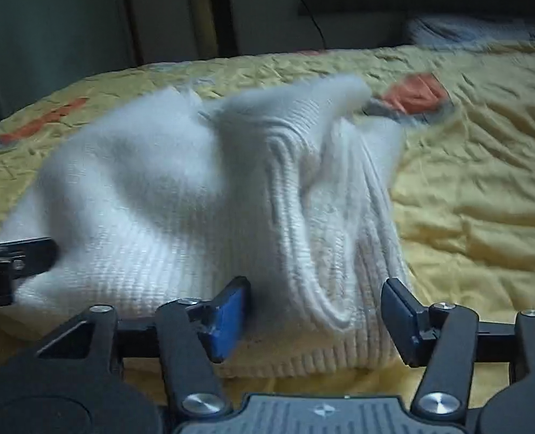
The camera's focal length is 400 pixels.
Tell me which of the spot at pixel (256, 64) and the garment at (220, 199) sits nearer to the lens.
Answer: The garment at (220, 199)
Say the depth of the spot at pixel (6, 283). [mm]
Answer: 155 millimetres
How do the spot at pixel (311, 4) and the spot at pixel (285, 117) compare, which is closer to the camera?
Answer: The spot at pixel (285, 117)
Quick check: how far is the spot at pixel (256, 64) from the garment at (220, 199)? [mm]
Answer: 557 millimetres
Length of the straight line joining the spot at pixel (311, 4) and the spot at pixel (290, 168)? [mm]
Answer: 1413 millimetres
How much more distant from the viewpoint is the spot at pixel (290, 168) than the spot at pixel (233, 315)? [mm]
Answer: 53 millimetres
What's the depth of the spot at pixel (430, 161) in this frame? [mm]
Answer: 305 millimetres
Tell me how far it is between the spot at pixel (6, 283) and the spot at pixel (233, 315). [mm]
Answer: 119 millimetres
